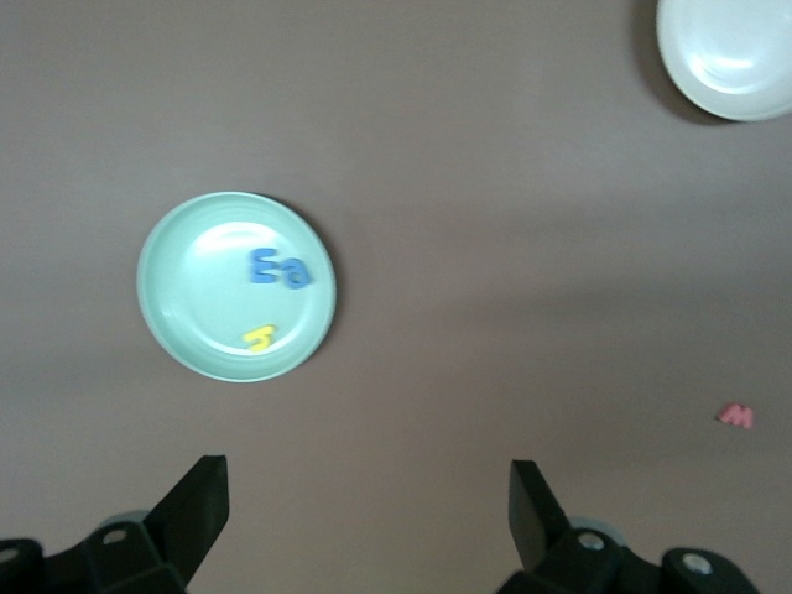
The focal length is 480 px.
Q: Does the end effector need a leftward or rightward shift to align with the green plate at (238, 279)? Answer in JSON.
A: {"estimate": "left"}
Q: how far ahead of the gripper tips is the green plate at (238, 279) along its axis
Use meters. Answer in JSON.
A: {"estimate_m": 0.355}
Q: Does the robot need to move its hand up or down, as its camera sees things, to point at the green plate at (238, 279)? Answer in JSON.
A: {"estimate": "up"}
